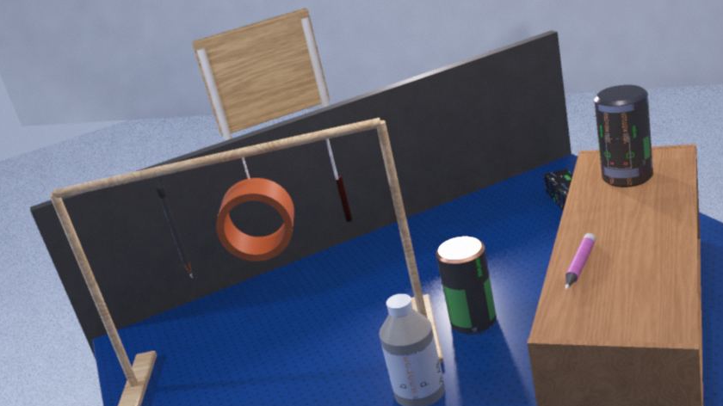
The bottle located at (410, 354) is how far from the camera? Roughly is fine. 3ft
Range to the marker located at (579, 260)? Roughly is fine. 3ft
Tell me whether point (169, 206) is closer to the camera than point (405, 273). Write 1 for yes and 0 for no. 1
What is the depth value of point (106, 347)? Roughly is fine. 4ft
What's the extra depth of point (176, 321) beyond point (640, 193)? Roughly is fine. 1ft
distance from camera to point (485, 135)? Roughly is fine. 5ft
